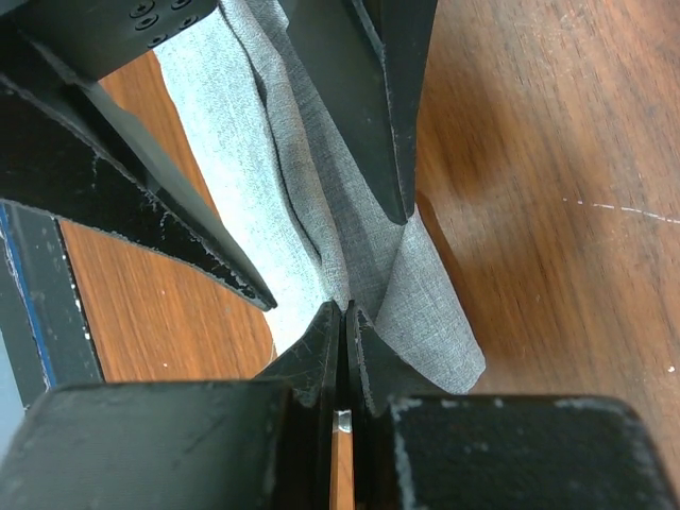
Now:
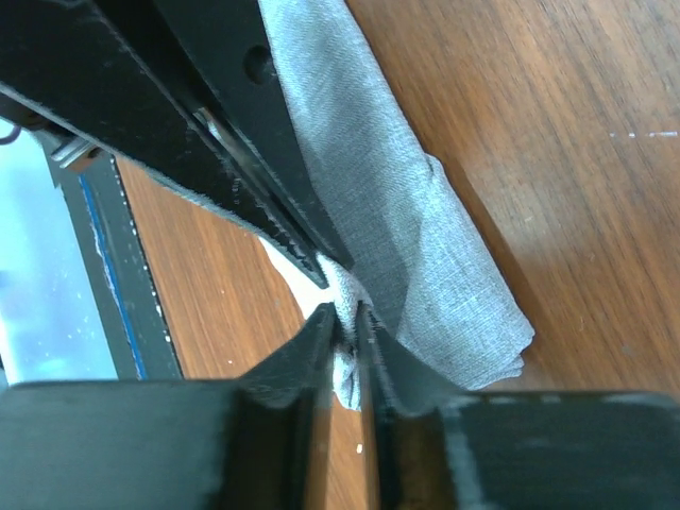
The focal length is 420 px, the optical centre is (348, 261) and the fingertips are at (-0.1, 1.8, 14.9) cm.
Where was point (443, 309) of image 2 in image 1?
[416, 338]
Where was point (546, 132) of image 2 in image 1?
[512, 187]
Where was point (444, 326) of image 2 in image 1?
[415, 353]
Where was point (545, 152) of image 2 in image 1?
[509, 204]
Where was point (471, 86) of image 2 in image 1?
[449, 135]
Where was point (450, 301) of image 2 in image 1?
[422, 331]
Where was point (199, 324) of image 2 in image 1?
[130, 324]
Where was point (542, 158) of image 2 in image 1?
[506, 209]
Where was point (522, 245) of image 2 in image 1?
[480, 283]
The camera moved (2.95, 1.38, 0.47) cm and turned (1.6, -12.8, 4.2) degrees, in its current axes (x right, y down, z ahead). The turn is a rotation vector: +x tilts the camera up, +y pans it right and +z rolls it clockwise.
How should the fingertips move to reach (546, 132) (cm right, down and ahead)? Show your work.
Match in image 1: (512, 187)
Lens distortion: small
Without the rotation = (512, 187) rotated by (-1.6, 12.8, -4.2) degrees = (625, 174)
Shift in x = 625 - 546 = 79 px
Pixels from centre = 625 - 348 = 277 px
Depth = (focal length * move right - pixels from centre * move ahead) / shift = (420 * 2.95 - 277 * 0.47) / 79 = (1239 - 130.19) / 79 = 1108.81 / 79 = 14.0 cm
Right of the camera = (x - centre x) * depth / focal length = (546 - 348) * 14.0 / 420 = 6.6 cm
Down from the camera = (y - centre y) * depth / focal length = (132 - 261) * 14.0 / 420 = -4.3 cm
From the fingertips = (right, down, depth) - fingertips = (6.6, -4.3, 14.0) - (-0.1, 1.8, 14.9) = (6.7, -6.1, -0.9) cm
Would the fingertips close on that exact spot? no
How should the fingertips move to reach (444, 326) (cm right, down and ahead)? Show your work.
Match in image 1: (415, 353)
Lens distortion: small
Without the rotation = (415, 353) rotated by (-1.6, 12.8, -4.2) degrees = (525, 363)
Shift in x = 525 - 444 = 81 px
Pixels from centre = 525 - 348 = 177 px
Depth = (focal length * move right - pixels from centre * move ahead) / shift = (420 * 2.95 - 177 * 0.47) / 81 = (1239 - 83.19) / 81 = 1155.81 / 81 = 14.3 cm
Right of the camera = (x - centre x) * depth / focal length = (444 - 348) * 14.3 / 420 = 3.3 cm
Down from the camera = (y - centre y) * depth / focal length = (326 - 261) * 14.3 / 420 = 2.2 cm
From the fingertips = (right, down, depth) - fingertips = (3.3, 2.2, 14.3) - (-0.1, 1.8, 14.9) = (3.4, 0.4, -0.6) cm
Would the fingertips close on that exact spot? maybe
